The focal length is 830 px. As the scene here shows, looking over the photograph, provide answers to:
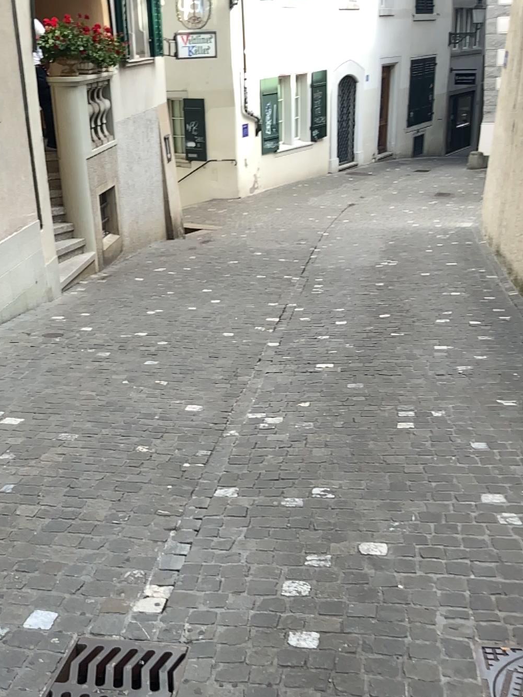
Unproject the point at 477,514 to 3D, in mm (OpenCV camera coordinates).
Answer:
(880, 680, 3427)

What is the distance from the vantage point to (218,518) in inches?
136

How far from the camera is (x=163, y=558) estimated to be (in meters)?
3.13

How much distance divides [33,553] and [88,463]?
2.97ft

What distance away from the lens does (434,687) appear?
2364 millimetres

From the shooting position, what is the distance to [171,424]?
4537mm

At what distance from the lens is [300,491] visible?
12.1 feet

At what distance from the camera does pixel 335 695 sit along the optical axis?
2.33m

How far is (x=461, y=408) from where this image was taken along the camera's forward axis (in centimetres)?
469

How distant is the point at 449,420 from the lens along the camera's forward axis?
14.8ft

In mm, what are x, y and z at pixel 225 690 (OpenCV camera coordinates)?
(-101, 985, 2369)

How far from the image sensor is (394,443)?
166 inches

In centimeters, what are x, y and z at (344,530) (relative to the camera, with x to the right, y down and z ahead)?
(33, 72, 332)
